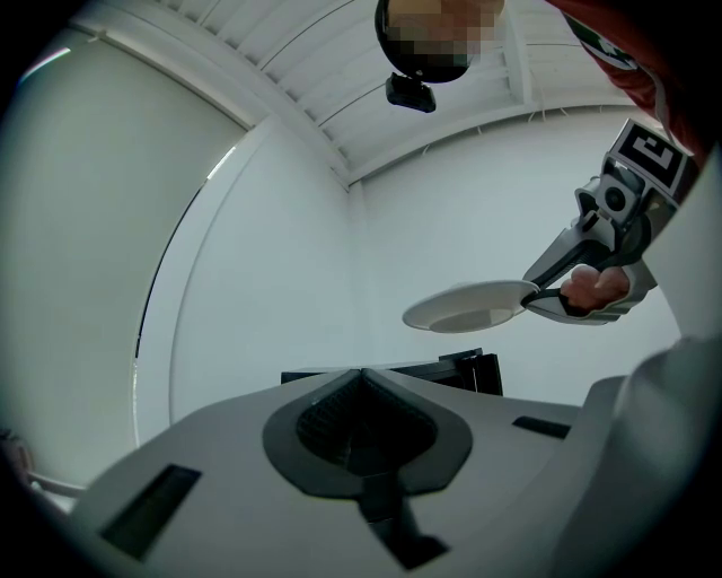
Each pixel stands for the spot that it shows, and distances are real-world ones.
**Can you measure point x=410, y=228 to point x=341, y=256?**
Around 1.9 feet

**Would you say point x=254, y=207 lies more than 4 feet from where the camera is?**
No

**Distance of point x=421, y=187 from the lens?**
Around 4.4 feet

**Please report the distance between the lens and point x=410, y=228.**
Around 4.2 feet

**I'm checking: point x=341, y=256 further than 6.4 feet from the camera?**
No

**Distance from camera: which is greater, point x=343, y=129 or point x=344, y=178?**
Point x=344, y=178

